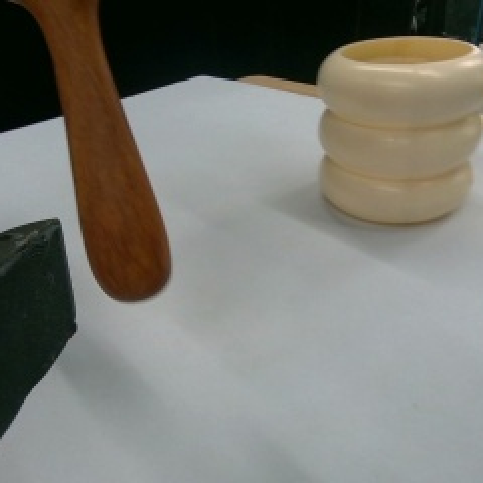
A straight line from the cream cup at pixel [403, 119] to the brush handle at pixel [105, 170] would be 0.169 m long.
To fit around the cream cup, the fingers should spread 0.098 m.
Between the tabletop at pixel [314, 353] and the cream cup, the one lying at greater depth is the cream cup.
